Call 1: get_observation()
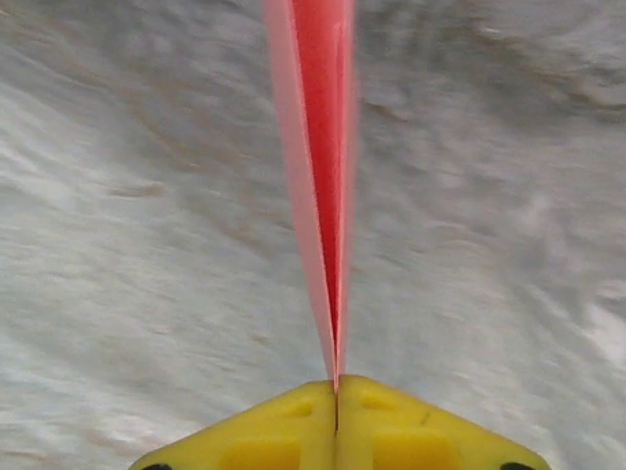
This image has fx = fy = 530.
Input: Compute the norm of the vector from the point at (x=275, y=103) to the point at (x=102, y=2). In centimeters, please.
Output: 9.8
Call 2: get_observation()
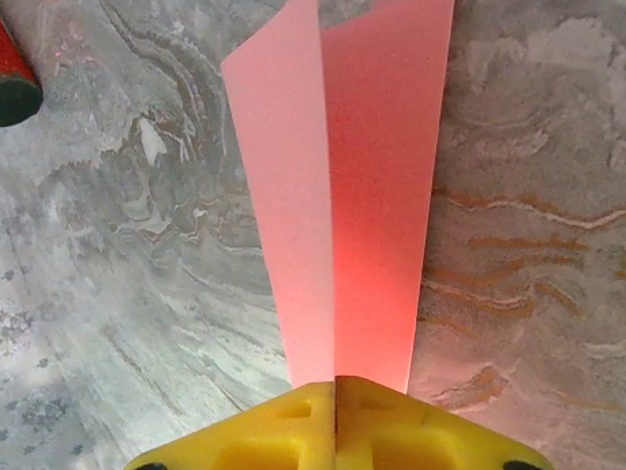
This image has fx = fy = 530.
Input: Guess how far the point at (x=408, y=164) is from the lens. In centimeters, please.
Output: 10.6
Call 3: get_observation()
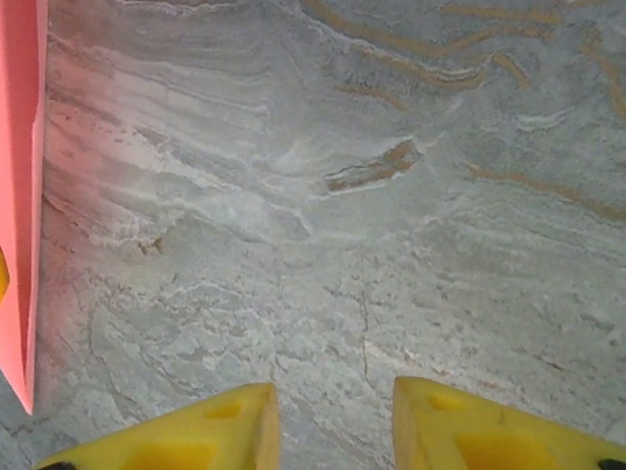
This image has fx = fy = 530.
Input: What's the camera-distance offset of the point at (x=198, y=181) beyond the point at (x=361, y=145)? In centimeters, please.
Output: 3.2
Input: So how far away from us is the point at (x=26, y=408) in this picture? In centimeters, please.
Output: 22.9
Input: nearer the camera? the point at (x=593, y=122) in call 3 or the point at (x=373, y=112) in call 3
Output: point at (x=593, y=122) in call 3
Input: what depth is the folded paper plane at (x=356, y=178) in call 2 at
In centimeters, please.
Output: 11.8
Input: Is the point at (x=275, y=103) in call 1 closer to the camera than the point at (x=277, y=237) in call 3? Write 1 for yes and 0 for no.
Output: 0
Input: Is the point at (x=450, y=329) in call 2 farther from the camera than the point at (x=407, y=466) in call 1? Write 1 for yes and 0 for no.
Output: 1
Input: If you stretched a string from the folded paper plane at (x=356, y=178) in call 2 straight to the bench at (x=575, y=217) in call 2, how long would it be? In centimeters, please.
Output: 4.9
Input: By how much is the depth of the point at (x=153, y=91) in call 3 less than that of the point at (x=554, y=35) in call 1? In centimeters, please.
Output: 10.4
